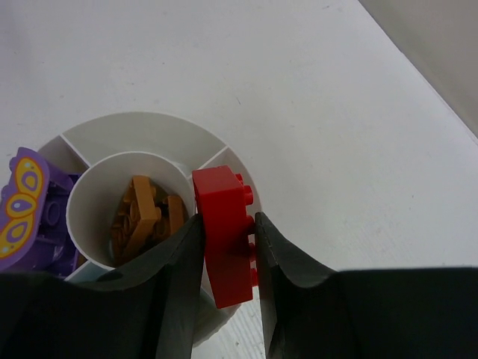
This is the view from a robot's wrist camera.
What would you say the width of the red brick is? ~21 millimeters
Quick check: how far is the red brick at column 222, row 198 from the dish at column 142, row 120? ~105 millimeters
Figure out the length of the red brick. ~71 millimeters
the depth at the red brick? ~128 millimeters
